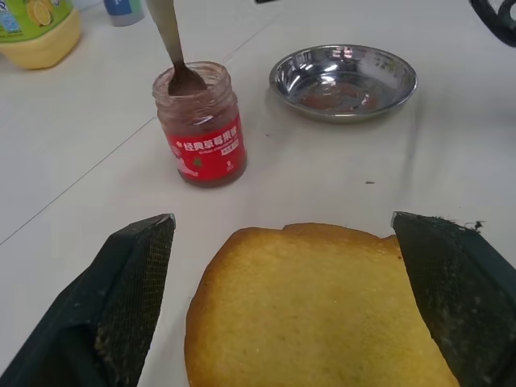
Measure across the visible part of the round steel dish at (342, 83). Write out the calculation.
Physical size ≈ 13.9 cm
Opposite edges: (270, 83), (417, 83)
Size in pixels = 417 - 270 = 147 px
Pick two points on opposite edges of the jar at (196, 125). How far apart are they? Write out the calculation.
Physical size ≈ 5.4 cm
Opposite edges: (165, 134), (239, 115)
Size in pixels = √((239 - 165)² + (134 - 115)²) = 76 px
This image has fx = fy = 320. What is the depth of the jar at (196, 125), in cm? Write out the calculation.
Depth = focal length × physical size / size in pixels = 320 × 5.4 / 76 = 22.7 cm
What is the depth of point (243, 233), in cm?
19.9
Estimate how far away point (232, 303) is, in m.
0.166
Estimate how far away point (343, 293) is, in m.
0.161
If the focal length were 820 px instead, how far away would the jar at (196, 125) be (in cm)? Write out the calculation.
Depth = focal length × physical size / size in pixels = 820 × 5.4 / 76 = 58.3 cm
